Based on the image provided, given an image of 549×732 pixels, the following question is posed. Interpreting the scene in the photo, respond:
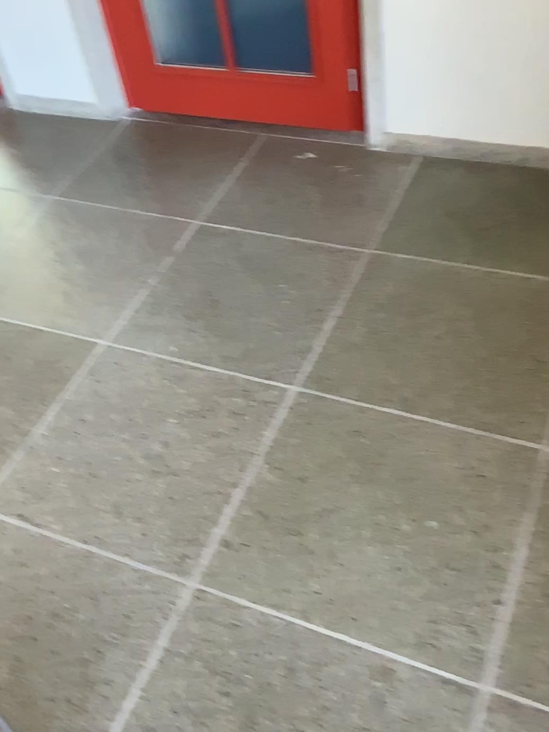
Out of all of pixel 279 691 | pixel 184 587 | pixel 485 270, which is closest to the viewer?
pixel 279 691

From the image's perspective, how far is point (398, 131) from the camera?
3.29 m

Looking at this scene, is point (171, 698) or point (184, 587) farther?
point (184, 587)

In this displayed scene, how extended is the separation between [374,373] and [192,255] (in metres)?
0.90

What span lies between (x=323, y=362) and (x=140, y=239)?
0.98 meters

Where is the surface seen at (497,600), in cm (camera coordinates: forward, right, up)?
(199, 52, -54)

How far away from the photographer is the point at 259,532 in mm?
2204

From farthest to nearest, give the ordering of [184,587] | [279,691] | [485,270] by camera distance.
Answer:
1. [485,270]
2. [184,587]
3. [279,691]

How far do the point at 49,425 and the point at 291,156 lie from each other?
1.55 metres

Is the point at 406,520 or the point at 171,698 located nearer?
the point at 171,698

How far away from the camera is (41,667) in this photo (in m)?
2.01

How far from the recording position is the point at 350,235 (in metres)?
3.01

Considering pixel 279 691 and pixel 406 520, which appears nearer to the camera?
pixel 279 691

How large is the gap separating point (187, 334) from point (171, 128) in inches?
53.1

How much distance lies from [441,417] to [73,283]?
4.70ft

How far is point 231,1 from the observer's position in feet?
10.7

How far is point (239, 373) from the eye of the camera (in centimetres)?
260

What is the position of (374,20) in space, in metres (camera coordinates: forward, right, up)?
(2.99, 0.36, 1.25)

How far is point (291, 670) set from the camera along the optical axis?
6.36ft

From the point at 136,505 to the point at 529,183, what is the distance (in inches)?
72.7

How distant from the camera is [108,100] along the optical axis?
148 inches

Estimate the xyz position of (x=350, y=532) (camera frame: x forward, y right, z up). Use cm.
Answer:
(217, 19, -42)

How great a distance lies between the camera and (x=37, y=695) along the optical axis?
1.97 m
